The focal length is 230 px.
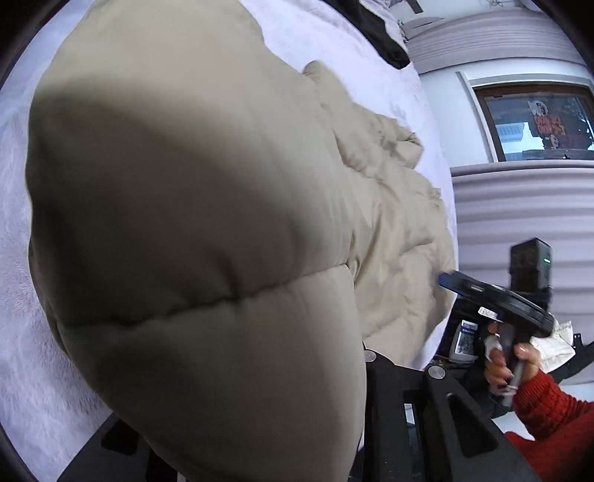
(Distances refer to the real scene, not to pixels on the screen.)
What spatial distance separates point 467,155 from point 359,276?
1597 mm

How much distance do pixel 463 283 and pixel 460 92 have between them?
5.695ft

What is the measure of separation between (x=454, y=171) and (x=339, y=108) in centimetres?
134.9

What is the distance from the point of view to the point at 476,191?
1047 mm

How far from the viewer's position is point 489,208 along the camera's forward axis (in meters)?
1.003

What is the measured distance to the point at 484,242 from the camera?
1.057m

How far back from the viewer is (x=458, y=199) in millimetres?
1141

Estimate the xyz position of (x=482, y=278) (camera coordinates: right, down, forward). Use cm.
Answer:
(113.5, 15.2, 108.3)

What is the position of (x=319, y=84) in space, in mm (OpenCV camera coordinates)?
(22, -179, 193)

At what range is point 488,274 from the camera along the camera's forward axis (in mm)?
1053

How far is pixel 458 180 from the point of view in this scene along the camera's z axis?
1.110 m

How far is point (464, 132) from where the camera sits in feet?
3.629

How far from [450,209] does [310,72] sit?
2.877ft

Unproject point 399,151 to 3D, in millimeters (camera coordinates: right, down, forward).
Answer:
(156, -158, 307)

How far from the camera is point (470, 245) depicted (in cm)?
112.8

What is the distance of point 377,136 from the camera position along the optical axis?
10.40 inches

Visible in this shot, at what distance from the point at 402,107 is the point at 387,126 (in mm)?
359

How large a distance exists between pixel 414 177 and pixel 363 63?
357 mm
